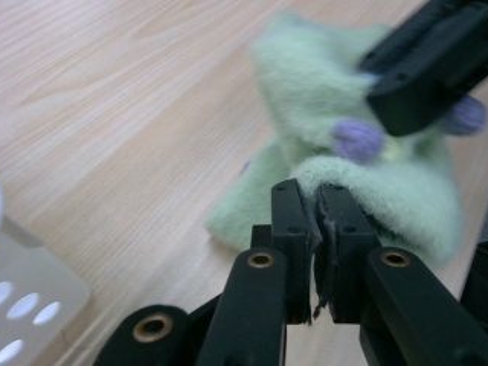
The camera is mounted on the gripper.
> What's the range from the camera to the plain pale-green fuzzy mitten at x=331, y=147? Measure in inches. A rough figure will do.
~4 in
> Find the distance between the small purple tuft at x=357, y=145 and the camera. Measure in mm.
~97 mm
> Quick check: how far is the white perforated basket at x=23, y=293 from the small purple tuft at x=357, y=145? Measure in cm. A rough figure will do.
~11 cm
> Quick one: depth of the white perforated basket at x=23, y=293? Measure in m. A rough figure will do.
~0.10 m
